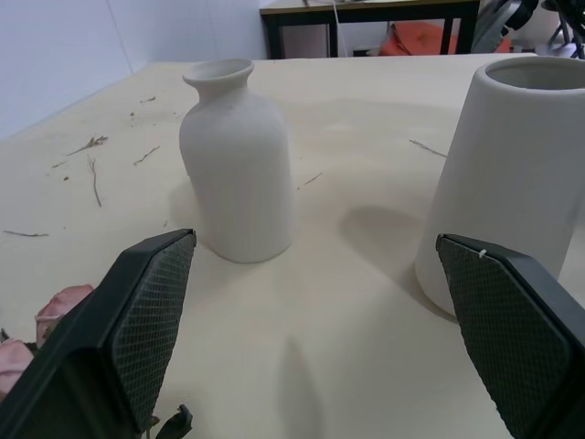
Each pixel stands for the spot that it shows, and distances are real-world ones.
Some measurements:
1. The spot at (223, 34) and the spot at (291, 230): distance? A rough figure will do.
~869 millimetres
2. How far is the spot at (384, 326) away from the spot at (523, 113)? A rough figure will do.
~125 millimetres
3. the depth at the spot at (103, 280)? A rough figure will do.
~68 millimetres
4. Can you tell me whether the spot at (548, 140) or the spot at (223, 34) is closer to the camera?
the spot at (548, 140)
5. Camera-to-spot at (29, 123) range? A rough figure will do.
~547 millimetres
